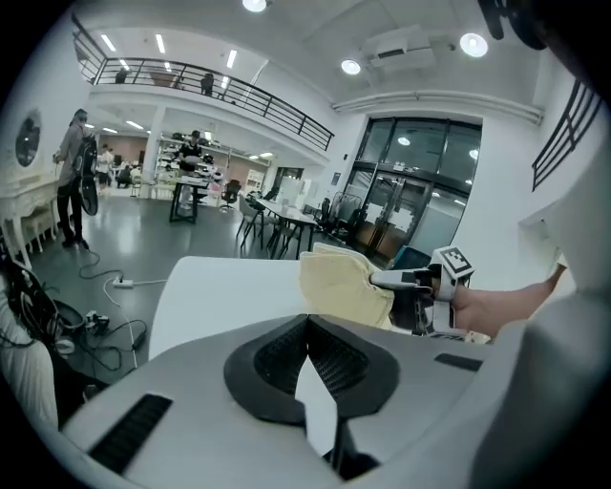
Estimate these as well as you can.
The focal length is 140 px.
camera range to the spot at (x=275, y=125) (meters) = 3.52
camera range to the spot at (x=308, y=127) (meters) = 4.28
camera range to the spot at (x=361, y=318) (meters) = 0.24
camera range to the lifted pants @ (x=335, y=282) (meters) = 0.28
